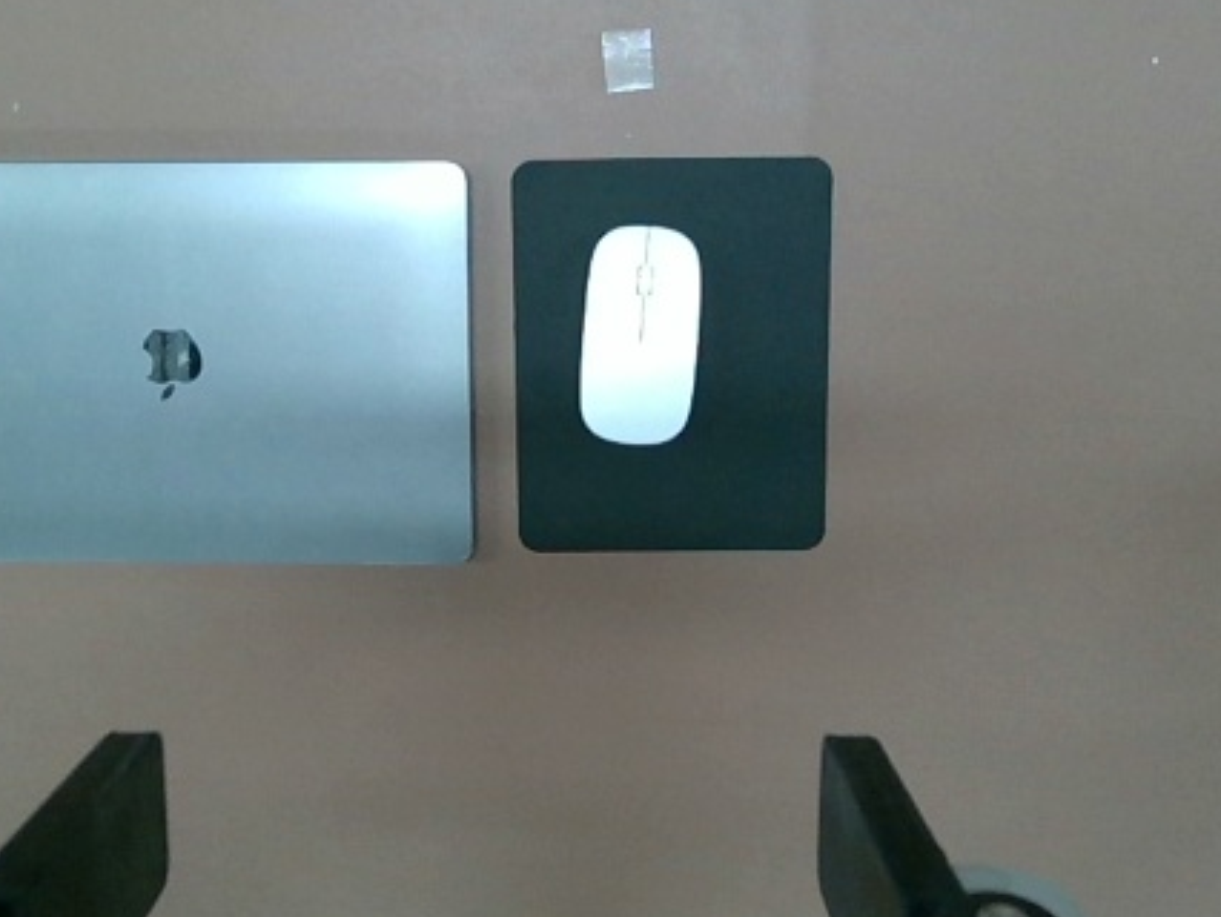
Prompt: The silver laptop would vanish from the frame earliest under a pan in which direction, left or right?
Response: Right

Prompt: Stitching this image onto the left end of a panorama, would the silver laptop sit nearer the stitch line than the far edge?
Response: No

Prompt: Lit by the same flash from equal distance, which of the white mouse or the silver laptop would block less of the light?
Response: The white mouse

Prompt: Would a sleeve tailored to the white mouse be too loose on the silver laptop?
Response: No

